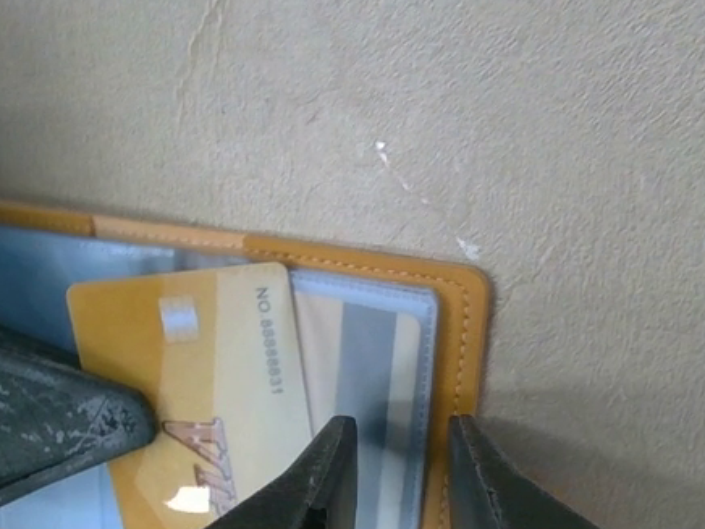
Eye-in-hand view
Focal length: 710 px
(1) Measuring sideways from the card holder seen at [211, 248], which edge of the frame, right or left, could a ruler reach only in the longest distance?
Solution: Right.
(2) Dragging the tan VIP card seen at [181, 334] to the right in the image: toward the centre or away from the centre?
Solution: Toward the centre.
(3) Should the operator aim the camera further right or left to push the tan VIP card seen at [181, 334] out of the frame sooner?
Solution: Right.
